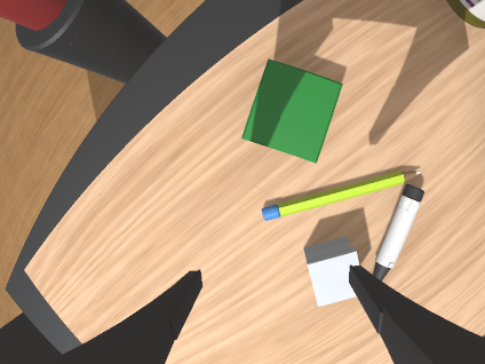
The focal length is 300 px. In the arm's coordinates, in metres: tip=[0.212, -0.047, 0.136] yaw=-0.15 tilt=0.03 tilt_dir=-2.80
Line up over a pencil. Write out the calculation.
Pencil: pixel (336, 195)
Spot straight below the gripper: (277, 225)
Gap right in the image ≈ 0.040 m
Gap up in the image ≈ 0.022 m
Image right, in the arm's axes = (cos(yaw), sin(yaw)) = (cos(-0.15), sin(-0.15)) = (0.989, -0.149)
Image up, in the arm's axes = (-sin(yaw), cos(yaw)) = (0.149, 0.989)
Move = gap right × image right + gap up × image up = 0.040 × (0.989, -0.149) + 0.022 × (0.149, 0.989) = (0.043, 0.016) m
Goal = tip + move = (0.212, -0.047) + (0.043, 0.016) = (0.255, -0.031) m
Distance to move = √(0.043² + 0.016²) = 0.046 m
Lined up already (within 0.02 m)? 0.046 ≥ 0.02, so no
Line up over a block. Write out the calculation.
Block: pixel (331, 269)
Spot straight below the gripper: (277, 225)
Gap right in the image ≈ 0.034 m
Gap up in the image ≈ -0.021 m
Image right, in the arm's axes = (cos(yaw), sin(yaw)) = (cos(-0.15), sin(-0.15)) = (0.989, -0.149)
Image up, in the arm's axes = (-sin(yaw), cos(yaw)) = (0.149, 0.989)
Move = gap right × image right + gap up × image up = 0.034 × (0.989, -0.149) + (-0.021) × (0.149, 0.989) = (0.030, -0.026) m
Goal = tip + move = (0.212, -0.047) + (0.030, -0.026) = (0.242, -0.073) m
Distance to move = √(0.030² + (-0.026)²) = 0.040 m
Lined up already (within 0.02 m)? 0.040 ≥ 0.02, so no
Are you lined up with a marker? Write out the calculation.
Marker: pixel (398, 230)
Spot straight below the gripper: (277, 225)
Gap right in the image ≈ 0.084 m
Gap up in the image ≈ -0.003 m
Image right, in the arm's axes = (cos(yaw), sin(yaw)) = (cos(-0.15), sin(-0.15)) = (0.989, -0.149)
Image up, in the arm's axes = (-sin(yaw), cos(yaw)) = (0.149, 0.989)
Move = gap right × image right + gap up × image up = 0.084 × (0.989, -0.149) + (-0.003) × (0.149, 0.989) = (0.083, -0.015) m
Goal = tip + move = (0.212, -0.047) + (0.083, -0.015) = (0.295, -0.062) m
Distance to move = √(0.083² + (-0.015)²) = 0.084 m
Lined up (within 0.02 m)? 0.084 ≥ 0.02, so no
